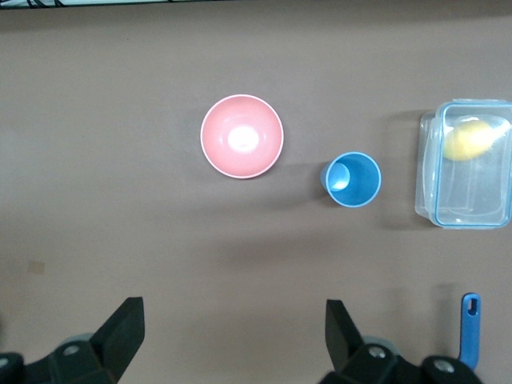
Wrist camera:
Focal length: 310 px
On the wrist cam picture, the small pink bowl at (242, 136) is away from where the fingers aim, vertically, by eleven centimetres up.
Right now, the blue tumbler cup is forty-four centimetres from the gripper tips.
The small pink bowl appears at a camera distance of fifty-five centimetres.
